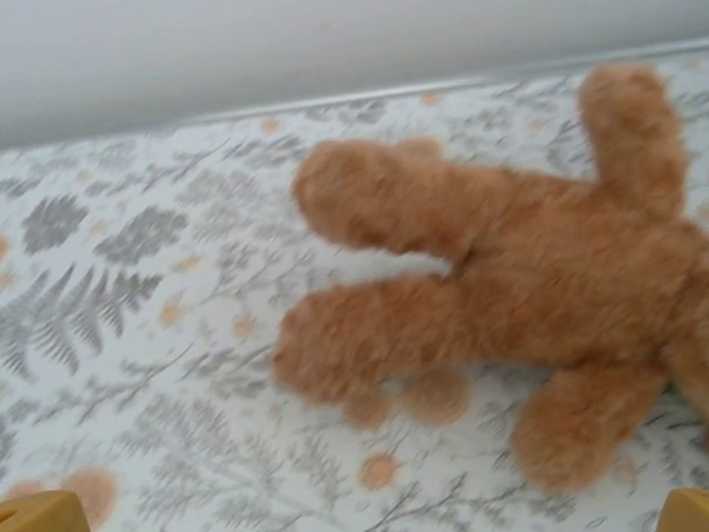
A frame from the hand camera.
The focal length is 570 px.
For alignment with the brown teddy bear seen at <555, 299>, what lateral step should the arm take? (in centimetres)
9.1 cm to the right
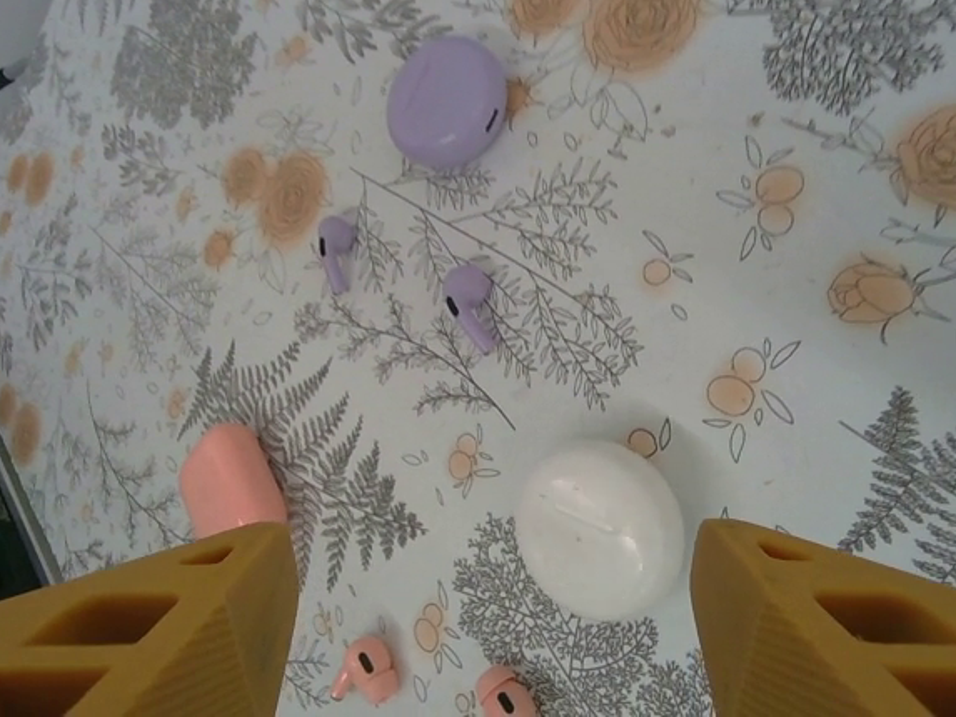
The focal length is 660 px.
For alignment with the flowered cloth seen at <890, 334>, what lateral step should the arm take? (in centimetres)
10.1 cm to the right
